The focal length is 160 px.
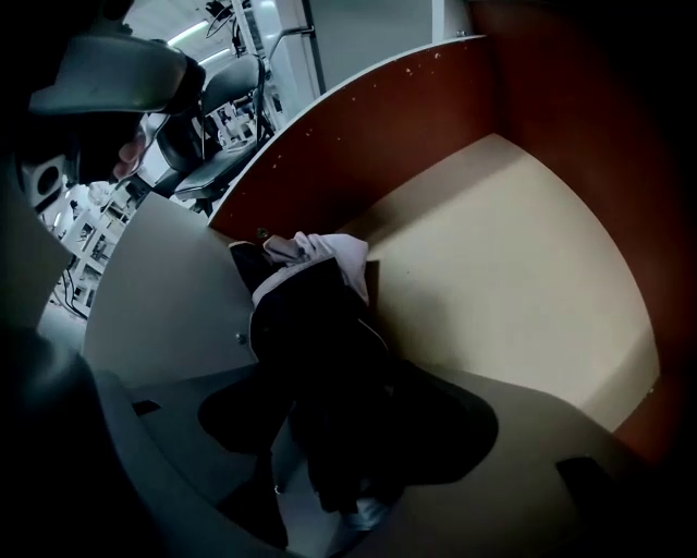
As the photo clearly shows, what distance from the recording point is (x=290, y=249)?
98 millimetres

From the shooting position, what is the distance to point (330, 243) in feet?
0.330

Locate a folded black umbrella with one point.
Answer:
(310,328)
